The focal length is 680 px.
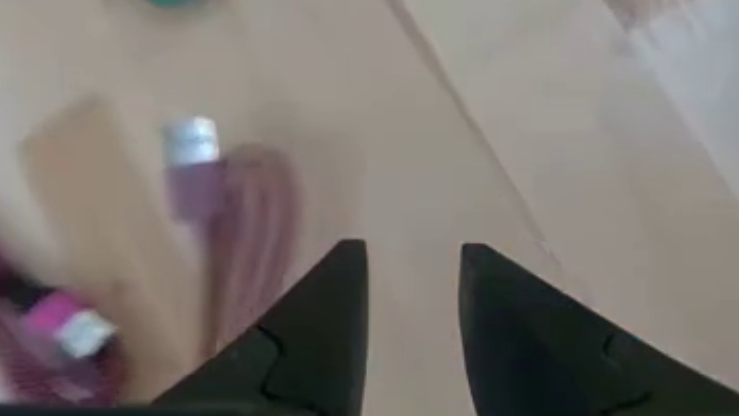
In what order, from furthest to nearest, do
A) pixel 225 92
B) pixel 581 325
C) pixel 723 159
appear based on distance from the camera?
pixel 225 92
pixel 723 159
pixel 581 325

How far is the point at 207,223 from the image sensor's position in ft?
0.635

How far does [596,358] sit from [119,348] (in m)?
0.168

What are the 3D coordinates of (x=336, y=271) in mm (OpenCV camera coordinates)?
(-5, 8, 92)

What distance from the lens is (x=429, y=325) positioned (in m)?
0.177

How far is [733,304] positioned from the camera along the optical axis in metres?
0.157

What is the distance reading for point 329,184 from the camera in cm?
18.3

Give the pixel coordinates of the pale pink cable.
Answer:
(238, 200)

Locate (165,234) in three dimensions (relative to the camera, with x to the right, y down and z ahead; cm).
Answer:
(-6.0, 0.7, 19.8)

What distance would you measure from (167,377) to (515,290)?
5.59 inches

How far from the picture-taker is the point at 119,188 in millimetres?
202

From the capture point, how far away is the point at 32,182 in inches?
8.34

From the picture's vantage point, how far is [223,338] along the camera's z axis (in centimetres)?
19.2

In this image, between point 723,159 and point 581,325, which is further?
point 723,159

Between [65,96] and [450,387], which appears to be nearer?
[450,387]

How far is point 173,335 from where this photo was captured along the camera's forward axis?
198 mm

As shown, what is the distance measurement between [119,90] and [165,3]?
0.101 feet

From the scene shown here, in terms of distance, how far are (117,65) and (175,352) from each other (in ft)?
0.288
